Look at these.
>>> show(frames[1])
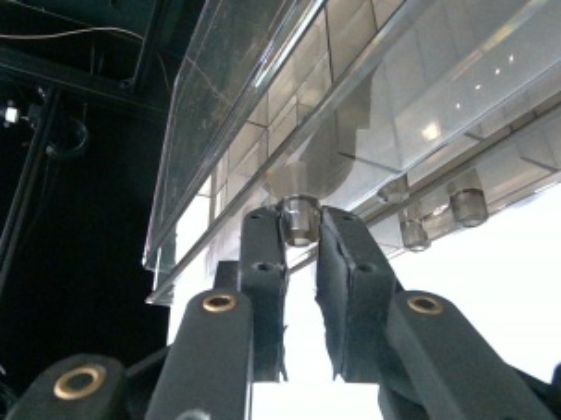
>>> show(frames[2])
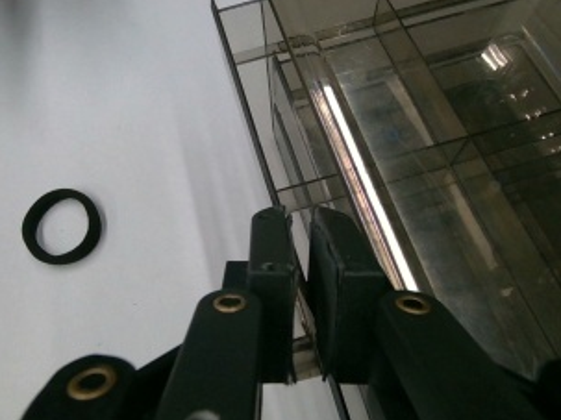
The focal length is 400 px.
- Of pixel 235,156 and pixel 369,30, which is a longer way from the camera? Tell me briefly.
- It's pixel 235,156.
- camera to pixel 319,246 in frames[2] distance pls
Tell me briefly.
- Depth: 9.0 centimeters.
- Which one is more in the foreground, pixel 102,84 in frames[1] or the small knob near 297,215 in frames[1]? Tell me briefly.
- The small knob near 297,215 in frames[1], by the look of it.
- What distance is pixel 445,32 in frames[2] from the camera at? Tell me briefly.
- 18.6 centimeters or so.
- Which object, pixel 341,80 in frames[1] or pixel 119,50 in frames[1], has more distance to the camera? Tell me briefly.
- I'd go with pixel 119,50 in frames[1].
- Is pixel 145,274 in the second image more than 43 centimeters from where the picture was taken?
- no
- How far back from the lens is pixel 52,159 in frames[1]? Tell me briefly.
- About 123.0 centimeters from the camera.
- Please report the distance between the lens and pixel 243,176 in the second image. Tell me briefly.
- Depth: 23.1 centimeters.
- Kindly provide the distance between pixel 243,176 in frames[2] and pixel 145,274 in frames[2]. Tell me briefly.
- About 7.6 centimeters.
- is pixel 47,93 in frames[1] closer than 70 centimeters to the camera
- no
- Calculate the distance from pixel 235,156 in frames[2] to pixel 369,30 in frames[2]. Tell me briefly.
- About 10.0 centimeters.
